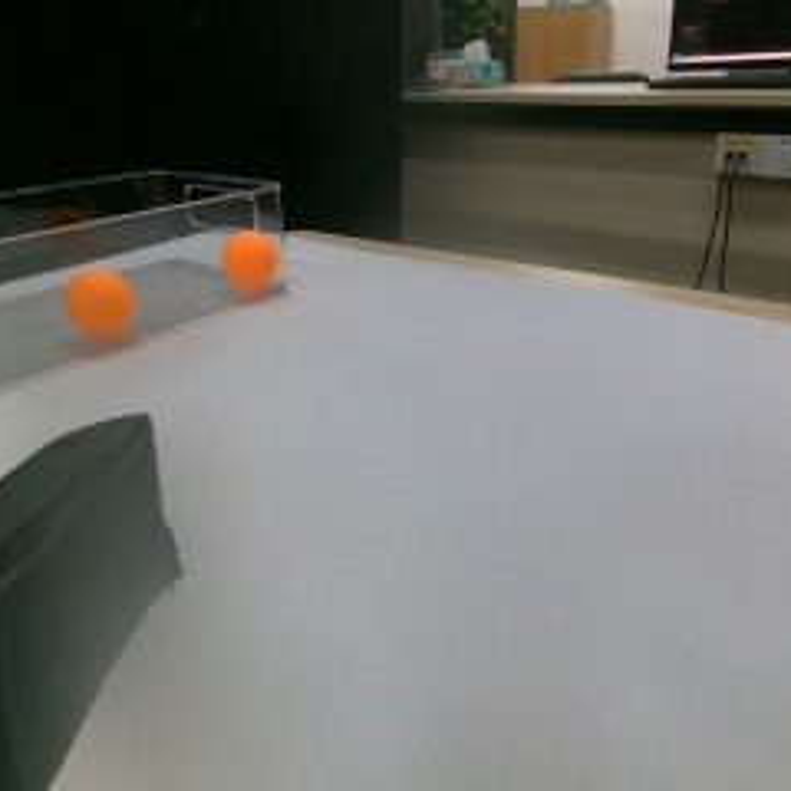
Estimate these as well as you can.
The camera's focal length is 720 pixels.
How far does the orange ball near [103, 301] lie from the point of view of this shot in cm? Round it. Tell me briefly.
Maybe 41 cm.
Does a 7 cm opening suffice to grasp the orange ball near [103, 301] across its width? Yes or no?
yes
